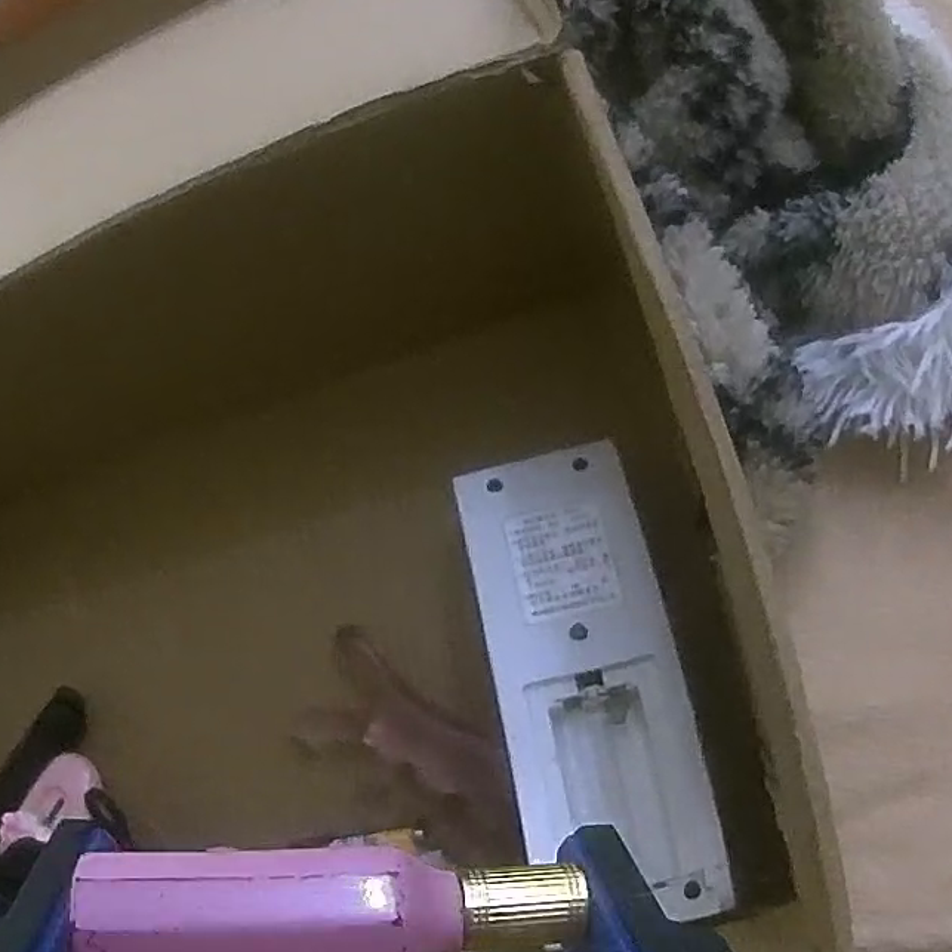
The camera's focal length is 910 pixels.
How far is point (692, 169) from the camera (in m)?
0.25
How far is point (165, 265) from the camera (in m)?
0.21
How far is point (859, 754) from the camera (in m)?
0.20
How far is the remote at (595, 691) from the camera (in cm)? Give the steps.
True size ~ 4.5 cm
Edge pixels: (497, 715), (684, 671)
Size in pixels = sqrt((684 - 497)**2 + (715 - 671)**2) = 192 px
Depth = focal length * true size / size in pixels = 910 * 4.5 / 192 = 21.3 cm
